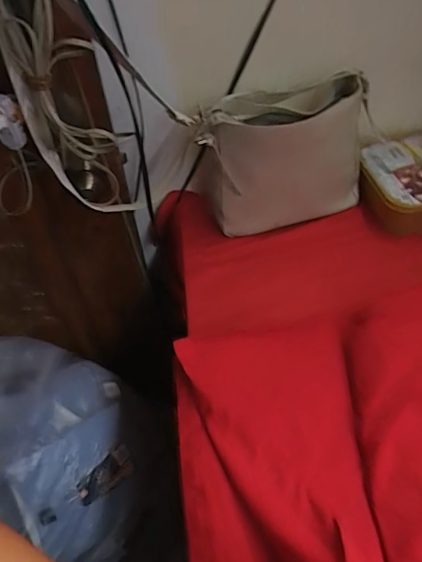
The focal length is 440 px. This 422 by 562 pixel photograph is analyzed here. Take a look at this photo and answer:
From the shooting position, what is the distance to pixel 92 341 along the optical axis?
3.248 ft

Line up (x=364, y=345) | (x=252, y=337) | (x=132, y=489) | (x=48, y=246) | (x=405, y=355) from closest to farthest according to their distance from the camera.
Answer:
(x=405, y=355), (x=364, y=345), (x=252, y=337), (x=48, y=246), (x=132, y=489)

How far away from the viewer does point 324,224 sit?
79.1cm

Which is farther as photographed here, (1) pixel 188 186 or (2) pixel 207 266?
(1) pixel 188 186

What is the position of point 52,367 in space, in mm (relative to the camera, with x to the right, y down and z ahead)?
(-323, 176, 903)

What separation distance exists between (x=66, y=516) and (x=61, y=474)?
70 millimetres

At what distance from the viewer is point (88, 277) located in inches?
35.43

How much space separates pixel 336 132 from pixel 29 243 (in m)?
0.562

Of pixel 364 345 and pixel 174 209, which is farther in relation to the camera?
pixel 174 209

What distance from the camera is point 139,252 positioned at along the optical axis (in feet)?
2.918

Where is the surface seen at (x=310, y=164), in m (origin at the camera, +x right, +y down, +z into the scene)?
(0.152, -0.178, 0.676)

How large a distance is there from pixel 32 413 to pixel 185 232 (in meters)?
0.429

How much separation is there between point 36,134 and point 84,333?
1.651 feet

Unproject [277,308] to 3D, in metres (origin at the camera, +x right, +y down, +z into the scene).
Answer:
(0.099, 0.041, 0.659)

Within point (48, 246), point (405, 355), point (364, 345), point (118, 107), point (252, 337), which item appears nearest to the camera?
point (405, 355)

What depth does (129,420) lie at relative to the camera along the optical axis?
3.010 ft

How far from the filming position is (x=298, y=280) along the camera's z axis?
0.681m

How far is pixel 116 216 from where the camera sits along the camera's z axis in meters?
0.813

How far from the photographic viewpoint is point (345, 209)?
2.651 feet

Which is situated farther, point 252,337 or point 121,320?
point 121,320

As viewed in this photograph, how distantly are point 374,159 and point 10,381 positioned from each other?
79.6cm

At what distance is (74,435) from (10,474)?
0.124 meters

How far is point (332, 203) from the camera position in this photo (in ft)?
2.572
